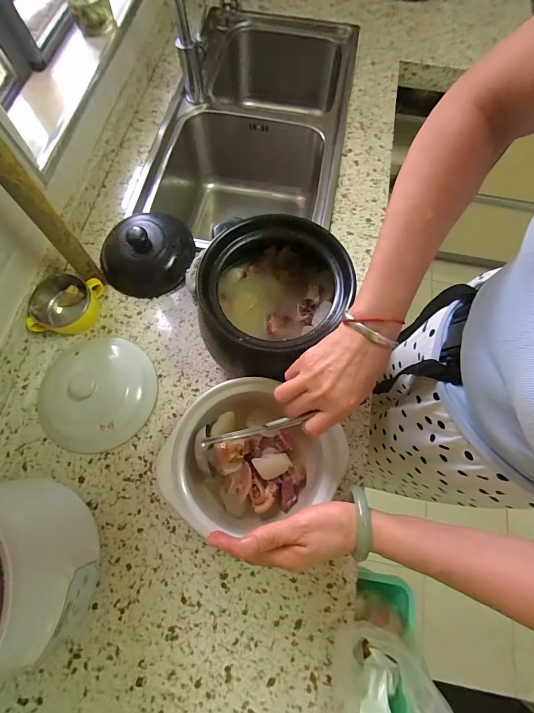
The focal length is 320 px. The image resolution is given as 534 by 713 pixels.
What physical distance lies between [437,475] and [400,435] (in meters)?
0.07

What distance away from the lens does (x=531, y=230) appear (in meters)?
0.24

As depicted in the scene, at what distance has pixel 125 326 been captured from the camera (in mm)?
562

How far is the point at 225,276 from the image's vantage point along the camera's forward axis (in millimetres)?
521

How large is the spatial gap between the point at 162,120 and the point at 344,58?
52.7 centimetres

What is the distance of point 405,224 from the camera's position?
0.961 feet

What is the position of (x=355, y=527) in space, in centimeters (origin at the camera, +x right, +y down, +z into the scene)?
(8.1, 15.7, 29.6)

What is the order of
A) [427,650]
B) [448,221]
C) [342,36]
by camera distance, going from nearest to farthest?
[448,221] → [342,36] → [427,650]

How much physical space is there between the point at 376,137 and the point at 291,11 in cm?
47.9

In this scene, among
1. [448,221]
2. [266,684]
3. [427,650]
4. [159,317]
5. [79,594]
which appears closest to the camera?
[448,221]

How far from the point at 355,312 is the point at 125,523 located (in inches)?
17.10

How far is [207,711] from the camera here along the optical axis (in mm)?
399

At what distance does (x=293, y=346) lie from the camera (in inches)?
15.49

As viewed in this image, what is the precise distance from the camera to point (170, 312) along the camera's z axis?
573 mm

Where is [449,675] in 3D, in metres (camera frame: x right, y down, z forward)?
(0.584, 1.022, 1.033)

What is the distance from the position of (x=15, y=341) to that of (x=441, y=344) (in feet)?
2.10

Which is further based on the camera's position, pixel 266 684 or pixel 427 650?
pixel 427 650

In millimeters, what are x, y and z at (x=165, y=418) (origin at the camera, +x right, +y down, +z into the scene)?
(-161, 98, 514)

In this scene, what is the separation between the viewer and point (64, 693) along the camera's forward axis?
1.319 feet

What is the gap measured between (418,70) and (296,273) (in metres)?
0.74

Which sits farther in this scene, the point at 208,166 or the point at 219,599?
the point at 208,166

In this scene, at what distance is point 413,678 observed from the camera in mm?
410

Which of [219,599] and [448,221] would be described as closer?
[448,221]
